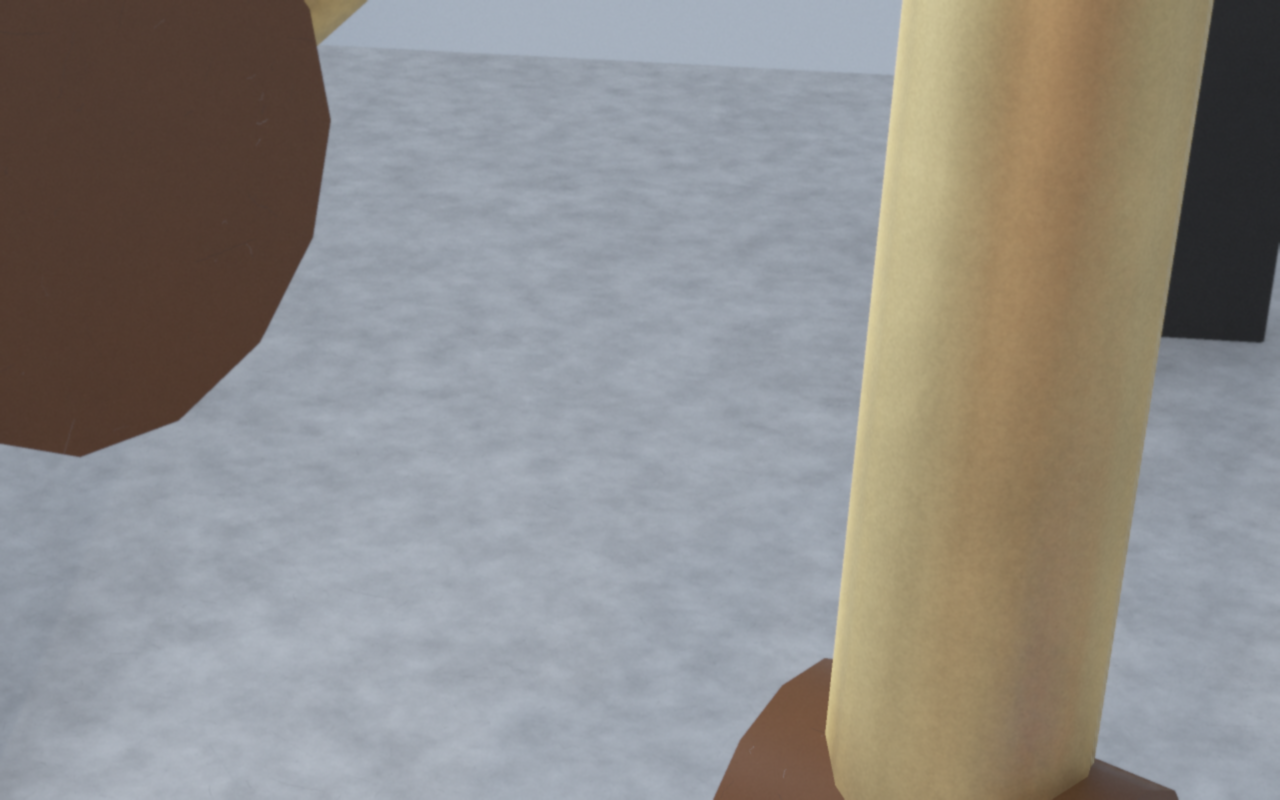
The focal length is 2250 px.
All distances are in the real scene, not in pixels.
The estimated distance from the point at (878, 103) to the point at (1178, 775) is 8 ft.
From the lens, the point at (1178, 775) is about 8 ft away.
The range from the camera to the point at (1007, 759) is 1 ft.
The point at (1251, 532) lies at roughly 9 ft from the camera.
In the real scene, the point at (1007, 759) and the point at (876, 219) are separated by 12 ft, point to point.
The point at (878, 103) lies at roughly 15 ft from the camera.
